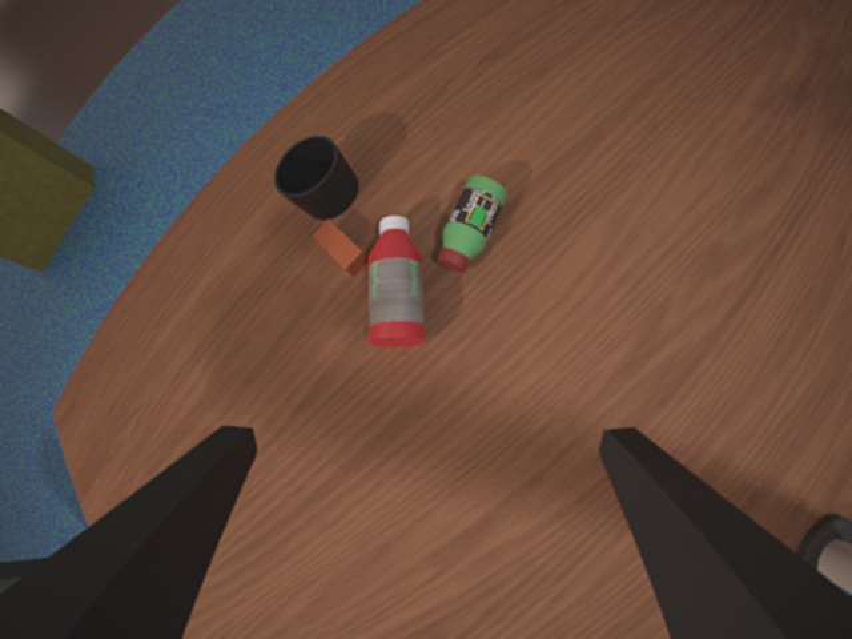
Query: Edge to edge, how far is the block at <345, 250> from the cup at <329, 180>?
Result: 1.3 cm.
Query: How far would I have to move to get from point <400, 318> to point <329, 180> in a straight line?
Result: 17.7 cm.
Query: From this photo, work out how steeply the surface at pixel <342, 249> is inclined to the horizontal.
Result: 0°.
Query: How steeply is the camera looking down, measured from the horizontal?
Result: 70°.
